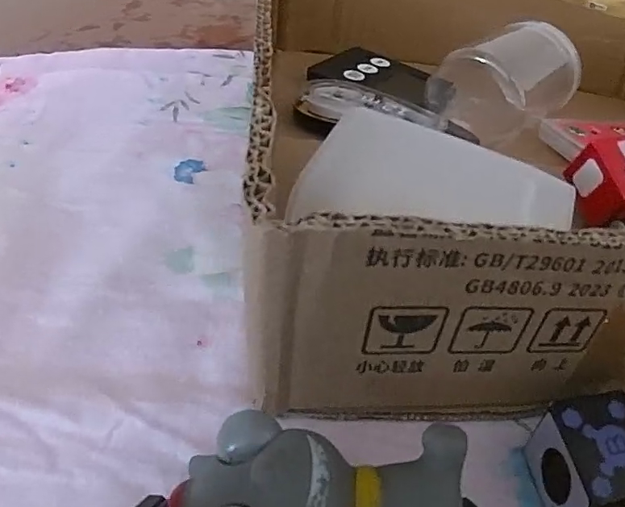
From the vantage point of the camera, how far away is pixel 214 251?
22.6 centimetres

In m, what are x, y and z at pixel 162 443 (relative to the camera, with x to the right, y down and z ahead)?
(-0.044, 0.054, 0.165)

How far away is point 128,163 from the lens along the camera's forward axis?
0.263m

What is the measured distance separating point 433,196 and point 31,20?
383 mm

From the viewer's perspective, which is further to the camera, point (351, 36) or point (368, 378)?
point (351, 36)

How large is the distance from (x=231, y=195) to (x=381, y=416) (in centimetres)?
12.0

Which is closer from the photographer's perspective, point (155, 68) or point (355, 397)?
point (355, 397)

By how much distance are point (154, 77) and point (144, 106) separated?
0.033m

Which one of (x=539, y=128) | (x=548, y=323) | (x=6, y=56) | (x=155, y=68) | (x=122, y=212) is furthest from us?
(x=6, y=56)

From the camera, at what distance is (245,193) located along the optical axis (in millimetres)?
134

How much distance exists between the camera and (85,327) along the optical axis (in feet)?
0.630

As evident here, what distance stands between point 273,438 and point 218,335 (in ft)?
0.254

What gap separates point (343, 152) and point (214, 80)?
170mm

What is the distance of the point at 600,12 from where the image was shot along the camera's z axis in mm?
332

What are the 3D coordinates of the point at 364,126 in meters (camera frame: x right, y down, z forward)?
(0.017, -0.043, 0.197)

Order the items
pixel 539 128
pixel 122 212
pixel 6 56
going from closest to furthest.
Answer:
pixel 122 212 → pixel 539 128 → pixel 6 56

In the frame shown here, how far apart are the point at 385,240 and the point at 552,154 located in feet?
0.644

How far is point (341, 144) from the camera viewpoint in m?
0.188

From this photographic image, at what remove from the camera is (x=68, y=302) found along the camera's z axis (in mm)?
199

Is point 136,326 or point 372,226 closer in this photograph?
point 372,226

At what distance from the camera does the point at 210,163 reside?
0.269 m

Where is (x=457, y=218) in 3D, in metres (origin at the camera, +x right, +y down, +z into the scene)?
(0.042, -0.011, 0.171)

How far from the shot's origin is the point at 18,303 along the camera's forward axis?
7.71 inches
